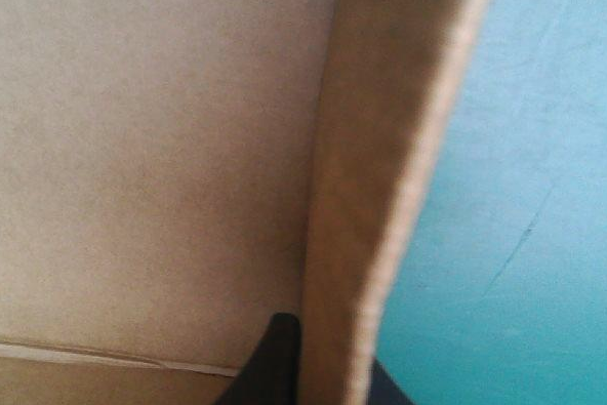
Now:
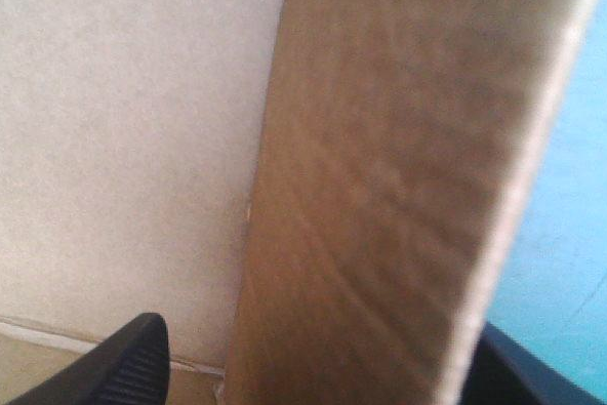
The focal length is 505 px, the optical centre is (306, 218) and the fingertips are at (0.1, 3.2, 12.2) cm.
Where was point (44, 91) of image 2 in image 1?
out of view
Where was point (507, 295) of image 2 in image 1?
[431, 263]
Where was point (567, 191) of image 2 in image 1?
[480, 157]
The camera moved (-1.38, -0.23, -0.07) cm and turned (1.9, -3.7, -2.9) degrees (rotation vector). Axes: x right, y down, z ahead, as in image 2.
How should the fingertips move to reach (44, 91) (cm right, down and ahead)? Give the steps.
Match in image 1: out of view, so can't triangulate
Depth ≈ 14.8 cm
Right of the camera = (x − centre x) × depth / focal length = (44 − 306) × 14.8 / 505 = -7.7 cm
Down from the camera = (y − centre y) × depth / focal length = (91 − 218) × 14.8 / 505 = -3.7 cm
From the fingertips = (right, down, depth) − fingertips = (-7.7, -3.7, 14.8) − (0.1, 3.2, 12.2) = (-7.8, -6.9, 2.6) cm
If I closed now, would that point be between the fingertips? no
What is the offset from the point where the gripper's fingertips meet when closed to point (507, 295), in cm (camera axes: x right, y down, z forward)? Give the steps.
Match in image 1: (431, 263)
Lens distortion: small
With the camera's turn undone = (431, 263) rotated by (-1.9, 3.7, 2.9) degrees = (464, 288)
Parallax in x = 464 − 507 = -43 px
Pixels from centre = 464 − 306 = 158 px
Depth = (focal length × move right − pixels from centre × move ahead) / parallax = (505 × (-1.38) − 158 × (-0.07)) / (-43) = (-696.9 − (-11.06)) / (-43) = -685.84 / (-43) = 15.9 cm
Right of the camera = (x − centre x) × depth / focal length = (507 − 306) × 15.9 / 505 = 6.3 cm
Down from the camera = (y − centre y) × depth / focal length = (295 − 218) × 15.9 / 505 = 2.4 cm
From the fingertips = (right, down, depth) − fingertips = (6.3, 2.4, 15.9) − (0.1, 3.2, 12.2) = (6.2, -0.8, 3.7) cm
If I closed now, would that point be between the fingertips? no
